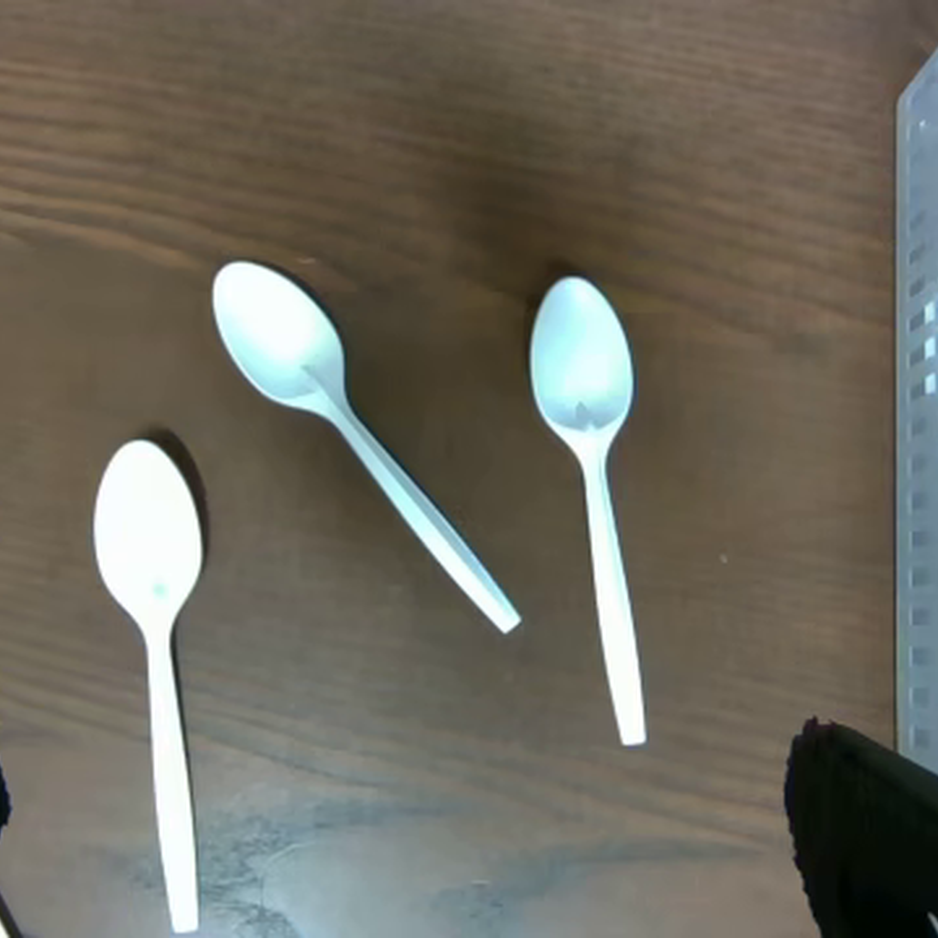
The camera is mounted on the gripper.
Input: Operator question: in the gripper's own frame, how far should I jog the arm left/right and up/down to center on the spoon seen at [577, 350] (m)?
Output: To center the spoon seen at [577, 350] on the tool axis, the gripper moves 0.071 m to the right and 0.026 m down.
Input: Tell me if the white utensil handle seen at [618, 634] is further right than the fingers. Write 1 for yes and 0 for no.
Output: 1
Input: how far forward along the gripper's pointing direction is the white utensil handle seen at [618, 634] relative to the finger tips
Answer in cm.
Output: About 17.7 cm.
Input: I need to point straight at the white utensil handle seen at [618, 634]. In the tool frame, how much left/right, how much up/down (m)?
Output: Shift 0.085 m to the right and 0.115 m down.
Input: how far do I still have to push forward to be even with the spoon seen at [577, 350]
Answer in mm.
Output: Approx. 231 mm.
